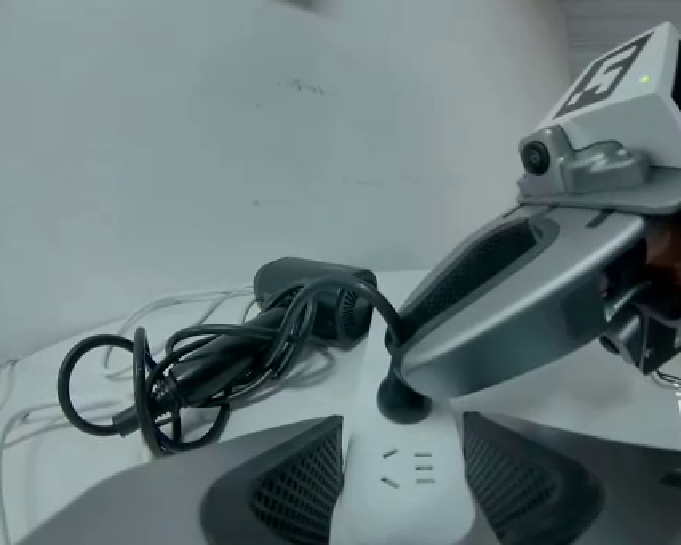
| distance the spot at pixel (360,218) to the spot at pixel (301,189) (centimeters) | 13 |
| distance the spot at pixel (504,120) to the spot at pixel (477,320) (centimeters) | 97 |
| distance the spot at pixel (240,381) to the spot at pixel (322,499) (centimeters) | 12 |
| the spot at pixel (504,120) depth value (centimeters) | 66 |
| the spot at pixel (477,320) camera depth (centimeters) | 7 |
